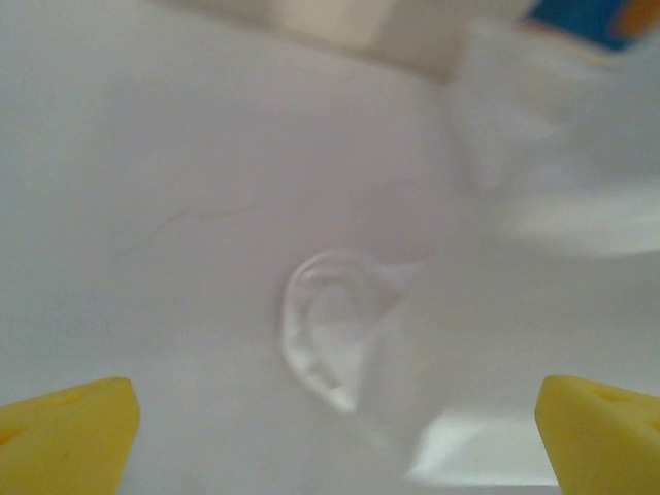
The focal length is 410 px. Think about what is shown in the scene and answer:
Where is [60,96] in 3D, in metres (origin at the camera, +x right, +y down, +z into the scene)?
(-0.236, -0.132, 0.351)

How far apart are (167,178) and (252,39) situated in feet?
0.822

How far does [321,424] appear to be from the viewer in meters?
0.311

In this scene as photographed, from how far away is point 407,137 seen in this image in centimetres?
54.4

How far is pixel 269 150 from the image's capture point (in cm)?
42.6

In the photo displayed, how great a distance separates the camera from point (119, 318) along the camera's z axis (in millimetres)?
286

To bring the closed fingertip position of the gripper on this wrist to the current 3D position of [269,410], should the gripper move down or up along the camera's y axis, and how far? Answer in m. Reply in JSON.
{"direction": "down", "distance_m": 0.086}

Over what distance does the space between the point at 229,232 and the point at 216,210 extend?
2.4cm

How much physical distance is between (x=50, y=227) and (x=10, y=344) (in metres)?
0.088

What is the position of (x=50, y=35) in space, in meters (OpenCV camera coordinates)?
(-0.263, -0.198, 0.377)

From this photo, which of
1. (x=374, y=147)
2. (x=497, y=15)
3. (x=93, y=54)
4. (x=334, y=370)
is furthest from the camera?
(x=497, y=15)

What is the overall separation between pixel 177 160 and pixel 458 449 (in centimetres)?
35.9

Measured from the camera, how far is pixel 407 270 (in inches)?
16.85

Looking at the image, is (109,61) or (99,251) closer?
(99,251)

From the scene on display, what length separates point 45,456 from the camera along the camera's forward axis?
0.067 m

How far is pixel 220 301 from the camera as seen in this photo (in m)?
0.324

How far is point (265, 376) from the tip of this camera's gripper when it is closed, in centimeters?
23.2

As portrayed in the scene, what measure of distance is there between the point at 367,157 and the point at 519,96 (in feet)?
1.208

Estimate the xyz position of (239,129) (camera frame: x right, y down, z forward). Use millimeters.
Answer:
(-95, -122, 422)

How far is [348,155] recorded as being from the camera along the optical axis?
475 millimetres

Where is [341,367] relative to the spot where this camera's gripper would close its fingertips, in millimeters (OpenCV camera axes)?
(8, 67, 248)

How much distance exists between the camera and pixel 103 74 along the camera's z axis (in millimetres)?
381

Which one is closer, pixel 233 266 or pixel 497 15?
pixel 233 266

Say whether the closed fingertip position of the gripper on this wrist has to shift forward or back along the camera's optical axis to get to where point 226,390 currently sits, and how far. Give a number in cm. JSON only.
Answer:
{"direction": "forward", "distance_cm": 20.0}

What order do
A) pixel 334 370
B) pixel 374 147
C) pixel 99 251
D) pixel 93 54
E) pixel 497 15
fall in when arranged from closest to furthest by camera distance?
1. pixel 99 251
2. pixel 334 370
3. pixel 93 54
4. pixel 374 147
5. pixel 497 15

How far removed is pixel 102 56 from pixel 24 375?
304mm
